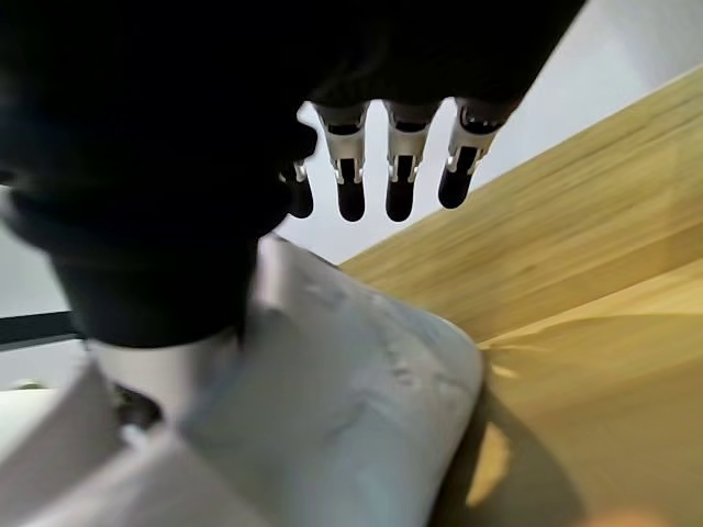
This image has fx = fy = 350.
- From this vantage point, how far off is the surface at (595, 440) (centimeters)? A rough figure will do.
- 7 centimeters
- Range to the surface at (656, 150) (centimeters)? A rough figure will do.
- 16 centimeters
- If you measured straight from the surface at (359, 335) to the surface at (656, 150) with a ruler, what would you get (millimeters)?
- 178 millimeters
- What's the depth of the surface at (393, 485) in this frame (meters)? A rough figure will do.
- 0.07 meters
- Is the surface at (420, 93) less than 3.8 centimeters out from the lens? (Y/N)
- N
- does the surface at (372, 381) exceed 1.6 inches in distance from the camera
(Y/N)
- Y
